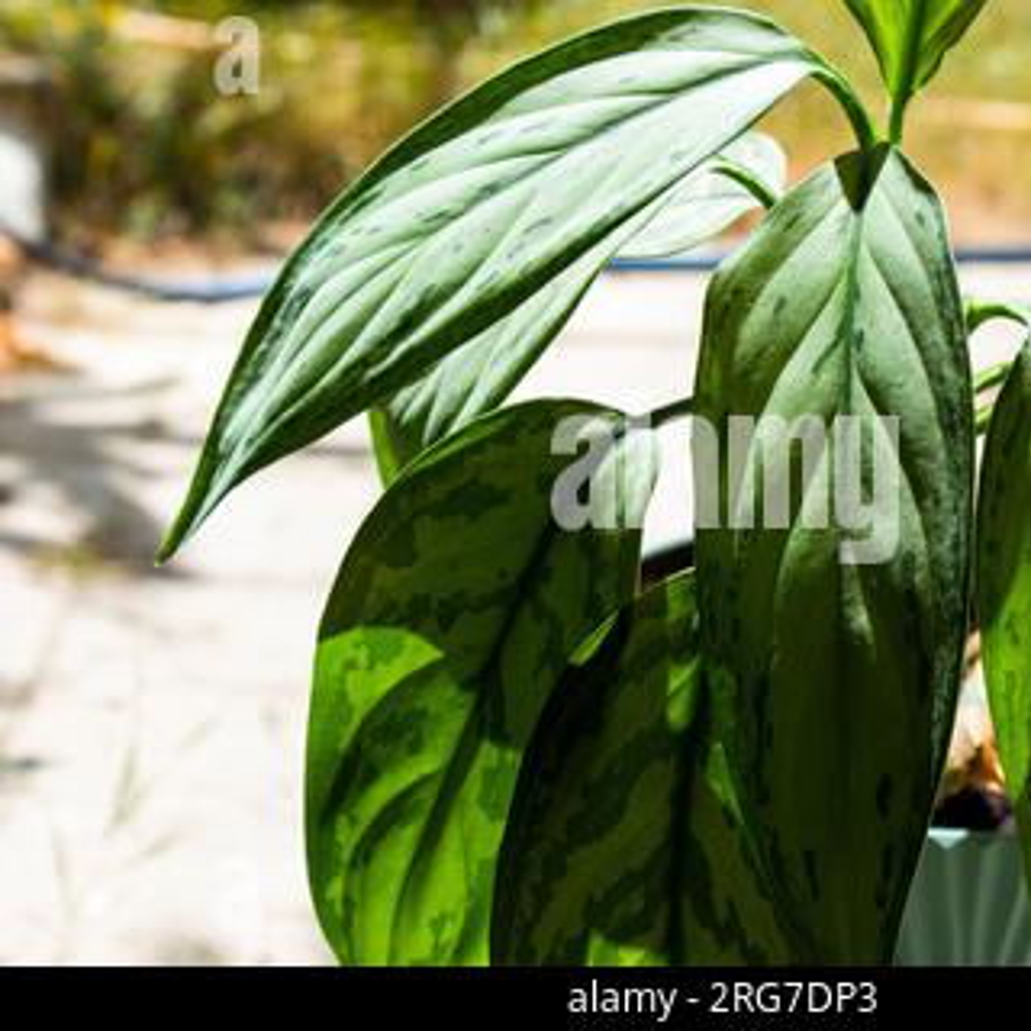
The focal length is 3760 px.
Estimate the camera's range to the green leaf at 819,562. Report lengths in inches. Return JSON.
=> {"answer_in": 30}
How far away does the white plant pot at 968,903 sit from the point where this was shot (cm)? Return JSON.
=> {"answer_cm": 99}
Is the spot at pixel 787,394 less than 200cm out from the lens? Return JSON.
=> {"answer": true}
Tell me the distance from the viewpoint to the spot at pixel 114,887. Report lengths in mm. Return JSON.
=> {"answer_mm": 1247}
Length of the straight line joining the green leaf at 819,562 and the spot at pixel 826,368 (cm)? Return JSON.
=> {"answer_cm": 4}
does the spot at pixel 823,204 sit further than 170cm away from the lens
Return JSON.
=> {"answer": false}
